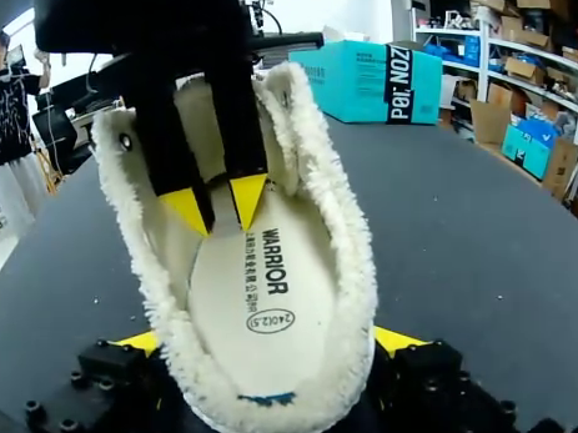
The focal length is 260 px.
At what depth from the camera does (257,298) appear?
0.099m

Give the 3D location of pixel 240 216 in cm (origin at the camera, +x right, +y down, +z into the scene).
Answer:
(-2.7, 0.0, 14.2)

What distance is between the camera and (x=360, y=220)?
0.085m

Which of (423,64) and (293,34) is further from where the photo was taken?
(423,64)

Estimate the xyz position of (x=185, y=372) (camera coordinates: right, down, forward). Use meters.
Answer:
(-0.028, 0.043, 0.059)

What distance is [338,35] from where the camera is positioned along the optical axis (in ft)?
8.170

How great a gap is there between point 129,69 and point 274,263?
4.51 inches

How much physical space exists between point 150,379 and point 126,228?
0.183 ft

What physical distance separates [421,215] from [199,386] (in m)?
0.191

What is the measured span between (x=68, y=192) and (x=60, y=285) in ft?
0.689

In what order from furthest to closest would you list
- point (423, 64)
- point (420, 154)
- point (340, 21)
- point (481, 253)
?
1. point (340, 21)
2. point (423, 64)
3. point (420, 154)
4. point (481, 253)

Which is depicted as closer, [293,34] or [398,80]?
[293,34]

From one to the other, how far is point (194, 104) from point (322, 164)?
8.1 cm

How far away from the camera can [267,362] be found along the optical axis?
0.243ft

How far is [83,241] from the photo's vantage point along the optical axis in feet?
0.561

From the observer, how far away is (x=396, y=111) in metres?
0.421

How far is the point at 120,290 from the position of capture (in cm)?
13.1

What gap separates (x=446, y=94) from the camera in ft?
5.483

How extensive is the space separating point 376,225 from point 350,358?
13.0 centimetres

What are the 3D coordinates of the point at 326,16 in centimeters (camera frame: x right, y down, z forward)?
(53.8, -257.2, 263.5)

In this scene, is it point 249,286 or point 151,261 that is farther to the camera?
point 249,286

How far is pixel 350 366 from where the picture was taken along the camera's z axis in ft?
0.196

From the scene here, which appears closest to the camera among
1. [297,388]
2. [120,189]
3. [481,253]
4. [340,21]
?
[297,388]
